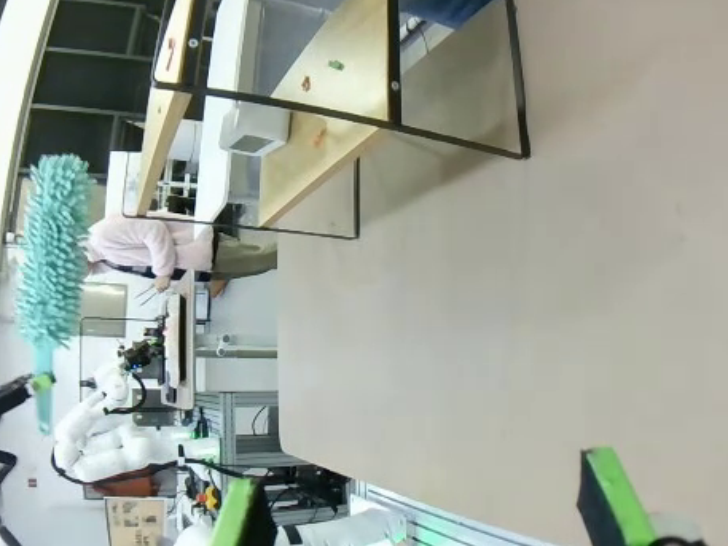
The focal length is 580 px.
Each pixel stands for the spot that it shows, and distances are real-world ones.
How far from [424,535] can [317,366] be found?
14.12 inches

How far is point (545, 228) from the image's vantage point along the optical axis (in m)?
0.528

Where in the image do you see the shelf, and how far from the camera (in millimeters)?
(351, 59), 569 millimeters

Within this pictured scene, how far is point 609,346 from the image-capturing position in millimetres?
448

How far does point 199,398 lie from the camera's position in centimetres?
264.5

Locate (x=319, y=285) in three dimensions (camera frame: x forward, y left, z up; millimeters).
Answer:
(1046, 82, -23)

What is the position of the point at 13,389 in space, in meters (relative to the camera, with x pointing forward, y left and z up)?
(0.734, 0.527, -0.166)

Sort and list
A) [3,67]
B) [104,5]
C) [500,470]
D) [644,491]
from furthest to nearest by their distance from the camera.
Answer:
[104,5] → [3,67] → [500,470] → [644,491]

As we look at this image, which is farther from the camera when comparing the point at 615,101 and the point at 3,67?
the point at 3,67

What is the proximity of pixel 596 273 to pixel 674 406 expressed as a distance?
137mm

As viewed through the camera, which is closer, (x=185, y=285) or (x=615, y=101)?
(x=615, y=101)

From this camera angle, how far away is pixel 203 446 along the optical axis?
2358mm

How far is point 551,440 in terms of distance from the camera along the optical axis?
0.499m

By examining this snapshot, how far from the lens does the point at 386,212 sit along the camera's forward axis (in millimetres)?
826

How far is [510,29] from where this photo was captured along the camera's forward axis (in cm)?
58.3

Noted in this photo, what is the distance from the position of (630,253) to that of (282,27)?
7.399 ft

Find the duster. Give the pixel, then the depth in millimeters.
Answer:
[51, 250], 727 millimeters

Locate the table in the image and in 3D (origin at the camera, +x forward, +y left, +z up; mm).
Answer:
[661, 223], at (407, -233, 41)

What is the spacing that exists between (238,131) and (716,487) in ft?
2.199

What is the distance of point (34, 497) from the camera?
15.891 feet
